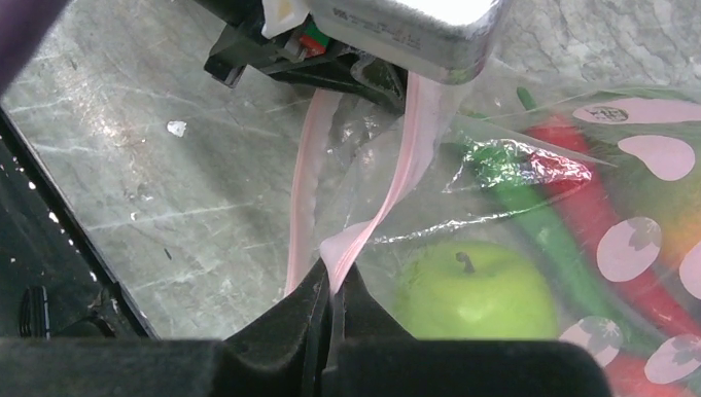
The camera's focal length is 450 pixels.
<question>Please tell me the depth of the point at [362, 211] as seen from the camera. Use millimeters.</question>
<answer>approximately 253 millimeters</answer>
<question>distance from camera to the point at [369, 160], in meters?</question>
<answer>approximately 0.255 meters</answer>
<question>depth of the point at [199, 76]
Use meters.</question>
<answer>approximately 0.248 meters</answer>
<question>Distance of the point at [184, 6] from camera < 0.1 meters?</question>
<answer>no</answer>
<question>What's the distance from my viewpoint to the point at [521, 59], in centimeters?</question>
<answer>approximately 26.0 centimeters</answer>
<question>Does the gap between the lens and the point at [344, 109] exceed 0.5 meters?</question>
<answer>no</answer>
